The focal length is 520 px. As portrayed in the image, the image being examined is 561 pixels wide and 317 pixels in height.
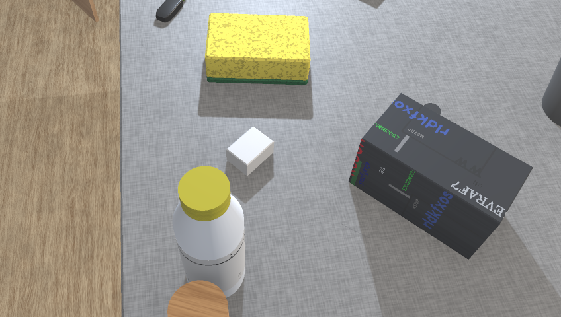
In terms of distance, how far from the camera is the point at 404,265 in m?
0.416

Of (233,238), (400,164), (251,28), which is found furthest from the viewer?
(251,28)

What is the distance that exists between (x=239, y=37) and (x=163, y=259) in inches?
8.88

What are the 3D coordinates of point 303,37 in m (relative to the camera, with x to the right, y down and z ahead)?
(0.022, -0.119, 0.508)

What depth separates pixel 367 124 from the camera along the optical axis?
19.51 inches

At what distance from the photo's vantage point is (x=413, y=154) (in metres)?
0.397

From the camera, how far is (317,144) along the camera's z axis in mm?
479

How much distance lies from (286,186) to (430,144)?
126mm

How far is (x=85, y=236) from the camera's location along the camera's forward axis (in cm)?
143.4

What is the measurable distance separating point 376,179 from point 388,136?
0.041m

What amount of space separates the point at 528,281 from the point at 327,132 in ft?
0.691

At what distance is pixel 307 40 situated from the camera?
1.662 feet

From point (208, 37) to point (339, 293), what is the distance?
10.63 inches

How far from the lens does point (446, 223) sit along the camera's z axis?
0.408m

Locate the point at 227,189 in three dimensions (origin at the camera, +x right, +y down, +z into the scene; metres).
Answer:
(-0.031, 0.018, 0.299)

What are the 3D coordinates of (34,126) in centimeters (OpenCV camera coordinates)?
(-77.6, -10.1, 163.5)

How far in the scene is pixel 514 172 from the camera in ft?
1.288

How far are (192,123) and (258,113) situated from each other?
6.3cm

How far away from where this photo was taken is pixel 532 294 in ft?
1.339

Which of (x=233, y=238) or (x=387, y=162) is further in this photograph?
(x=387, y=162)

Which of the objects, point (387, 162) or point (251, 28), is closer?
point (387, 162)

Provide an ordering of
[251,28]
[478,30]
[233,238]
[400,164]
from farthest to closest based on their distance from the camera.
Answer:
[478,30], [251,28], [400,164], [233,238]
